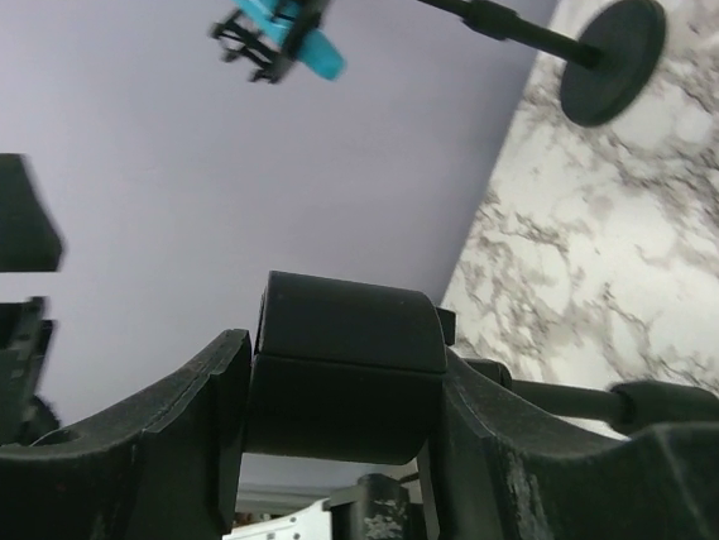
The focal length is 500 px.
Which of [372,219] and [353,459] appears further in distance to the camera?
[372,219]

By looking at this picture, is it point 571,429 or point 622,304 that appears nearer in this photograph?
point 571,429

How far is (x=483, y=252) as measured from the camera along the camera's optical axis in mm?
595

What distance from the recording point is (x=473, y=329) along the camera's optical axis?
0.585 metres

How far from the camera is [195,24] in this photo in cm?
53.1

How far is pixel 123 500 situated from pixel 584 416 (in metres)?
0.165

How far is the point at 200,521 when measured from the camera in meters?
0.089

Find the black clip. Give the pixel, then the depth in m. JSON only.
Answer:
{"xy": [344, 376], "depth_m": 0.099}

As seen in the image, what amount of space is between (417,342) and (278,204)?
53.9cm

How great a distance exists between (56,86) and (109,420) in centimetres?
57.2

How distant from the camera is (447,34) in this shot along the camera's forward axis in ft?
1.913

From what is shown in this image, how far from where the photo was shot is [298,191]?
2.043 feet

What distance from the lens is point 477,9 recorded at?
396 mm

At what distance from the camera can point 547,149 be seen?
0.514 metres

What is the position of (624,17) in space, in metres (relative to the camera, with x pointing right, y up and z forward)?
(0.225, 0.214, 0.421)

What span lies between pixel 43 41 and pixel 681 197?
23.90 inches

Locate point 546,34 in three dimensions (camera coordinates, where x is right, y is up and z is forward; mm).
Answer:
(157, 198, 419)

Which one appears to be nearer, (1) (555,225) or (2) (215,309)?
(1) (555,225)
